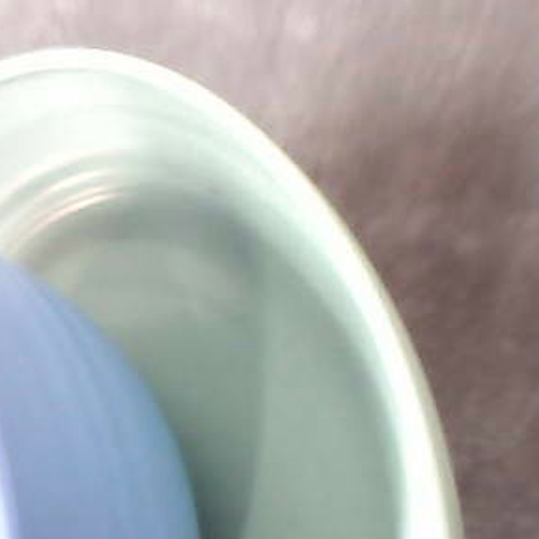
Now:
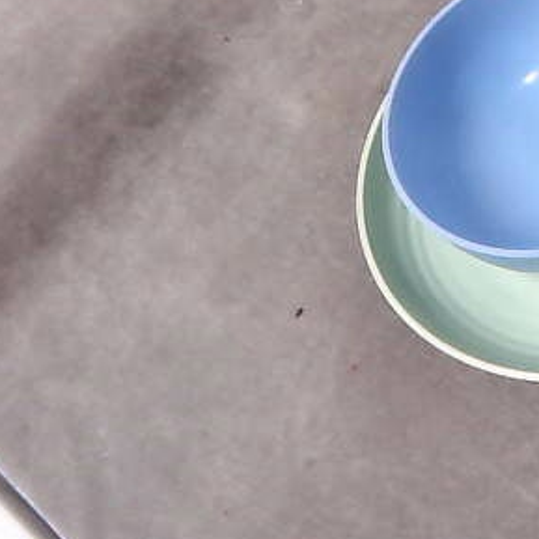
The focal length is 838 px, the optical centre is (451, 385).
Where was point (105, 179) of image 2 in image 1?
out of view
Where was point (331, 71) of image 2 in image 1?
out of view
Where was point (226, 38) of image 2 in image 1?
out of view
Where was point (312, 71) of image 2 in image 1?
out of view
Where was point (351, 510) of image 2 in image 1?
out of view
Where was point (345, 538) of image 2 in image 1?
out of view
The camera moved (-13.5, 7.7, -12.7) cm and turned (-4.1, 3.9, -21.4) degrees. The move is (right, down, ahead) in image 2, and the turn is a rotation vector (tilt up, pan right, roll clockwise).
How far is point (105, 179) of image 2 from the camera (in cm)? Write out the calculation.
Match in image 1: out of view, so can't triangulate
Depth ≈ 46.5 cm
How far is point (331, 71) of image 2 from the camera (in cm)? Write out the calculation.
Match in image 1: out of view, so can't triangulate
Depth ≈ 44.1 cm
